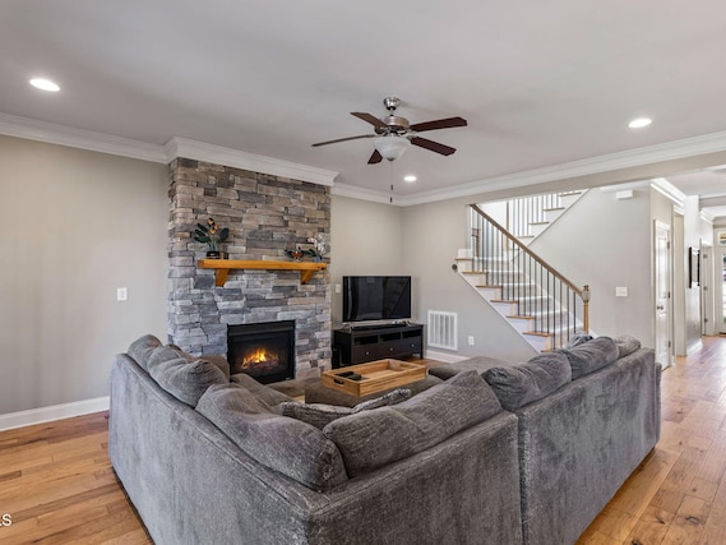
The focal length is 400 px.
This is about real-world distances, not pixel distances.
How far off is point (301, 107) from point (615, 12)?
2.14m

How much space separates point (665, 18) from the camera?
2020 millimetres

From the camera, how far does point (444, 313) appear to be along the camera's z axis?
19.9 ft

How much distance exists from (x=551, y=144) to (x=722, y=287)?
7.51 meters

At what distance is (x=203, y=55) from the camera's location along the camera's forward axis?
2.47m

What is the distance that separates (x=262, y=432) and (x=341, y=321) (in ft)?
14.8

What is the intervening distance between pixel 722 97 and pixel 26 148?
225 inches

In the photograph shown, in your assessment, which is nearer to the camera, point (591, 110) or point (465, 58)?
point (465, 58)

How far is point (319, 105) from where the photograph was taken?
10.2ft

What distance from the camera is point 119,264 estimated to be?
4.06 metres

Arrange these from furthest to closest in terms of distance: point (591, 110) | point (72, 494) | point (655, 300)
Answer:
point (655, 300) > point (591, 110) > point (72, 494)

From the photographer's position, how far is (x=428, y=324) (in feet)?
20.7

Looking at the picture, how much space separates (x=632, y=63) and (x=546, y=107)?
2.29 ft

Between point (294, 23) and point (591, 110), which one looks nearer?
point (294, 23)

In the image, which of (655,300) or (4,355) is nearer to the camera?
(4,355)

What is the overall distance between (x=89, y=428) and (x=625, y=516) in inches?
162

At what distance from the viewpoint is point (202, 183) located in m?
4.16

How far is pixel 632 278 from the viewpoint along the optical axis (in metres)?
5.04

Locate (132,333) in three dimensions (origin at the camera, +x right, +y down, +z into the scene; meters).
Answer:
(-2.34, 0.62, 4.13)

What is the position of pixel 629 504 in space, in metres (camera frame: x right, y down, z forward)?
(1.59, 1.38, 2.30)

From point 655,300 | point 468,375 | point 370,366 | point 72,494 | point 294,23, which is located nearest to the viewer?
point 468,375

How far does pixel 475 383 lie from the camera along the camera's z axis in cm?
166

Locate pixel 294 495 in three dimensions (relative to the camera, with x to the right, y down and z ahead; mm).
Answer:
(-180, 589, 1054)
